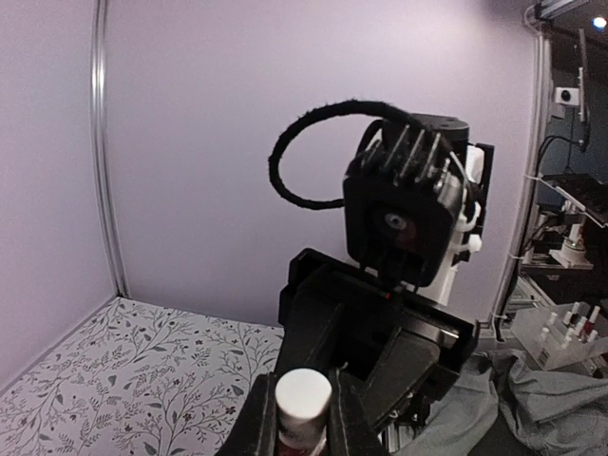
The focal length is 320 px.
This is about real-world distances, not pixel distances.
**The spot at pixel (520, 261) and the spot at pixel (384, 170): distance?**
729 mm.

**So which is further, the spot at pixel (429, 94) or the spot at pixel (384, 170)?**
The spot at pixel (429, 94).

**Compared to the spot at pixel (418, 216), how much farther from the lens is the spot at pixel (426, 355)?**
33 mm.

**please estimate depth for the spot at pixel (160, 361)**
579 mm.

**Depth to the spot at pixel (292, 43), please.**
590 mm.

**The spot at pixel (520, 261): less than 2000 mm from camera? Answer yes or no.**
Yes.

